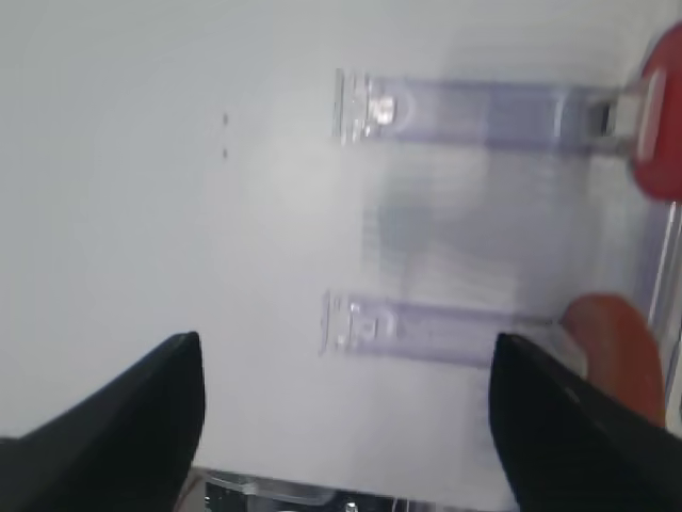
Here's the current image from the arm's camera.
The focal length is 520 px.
<question>Work out how the tool tip must move in its own frame to touch the tomato slice at pixel 663,128.</question>
<answer>Right 130 mm, up 31 mm, forward 110 mm.</answer>
